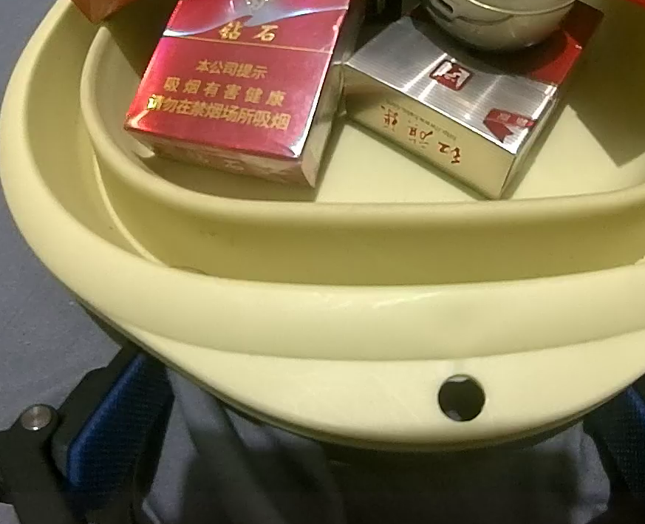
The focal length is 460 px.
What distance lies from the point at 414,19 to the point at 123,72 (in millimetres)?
95

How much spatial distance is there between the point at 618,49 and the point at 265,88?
115 millimetres

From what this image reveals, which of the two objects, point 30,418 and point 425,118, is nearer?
point 30,418

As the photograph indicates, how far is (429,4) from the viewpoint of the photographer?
108 mm

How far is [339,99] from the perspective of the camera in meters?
0.121

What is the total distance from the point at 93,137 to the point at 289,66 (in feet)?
0.182

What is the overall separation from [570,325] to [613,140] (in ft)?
0.299

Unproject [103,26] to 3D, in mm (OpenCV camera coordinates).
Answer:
(-77, -75, 126)

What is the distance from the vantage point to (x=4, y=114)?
101mm

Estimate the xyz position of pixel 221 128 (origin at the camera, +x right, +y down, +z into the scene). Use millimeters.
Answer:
(-25, -32, 106)

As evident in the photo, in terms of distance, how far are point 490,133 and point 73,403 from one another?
4.45 inches

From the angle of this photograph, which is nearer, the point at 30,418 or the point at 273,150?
the point at 30,418

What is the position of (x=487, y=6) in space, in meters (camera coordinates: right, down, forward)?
(0.040, -0.062, 0.094)

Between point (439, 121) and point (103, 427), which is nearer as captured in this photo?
point (103, 427)

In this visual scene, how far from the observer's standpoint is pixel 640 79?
11.0cm

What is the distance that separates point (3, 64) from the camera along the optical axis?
17.2cm

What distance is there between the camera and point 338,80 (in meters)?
0.117

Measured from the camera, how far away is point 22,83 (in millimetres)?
105

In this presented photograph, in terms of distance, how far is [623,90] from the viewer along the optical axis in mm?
115

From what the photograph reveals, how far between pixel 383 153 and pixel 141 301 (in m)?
0.081

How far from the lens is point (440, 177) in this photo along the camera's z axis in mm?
120
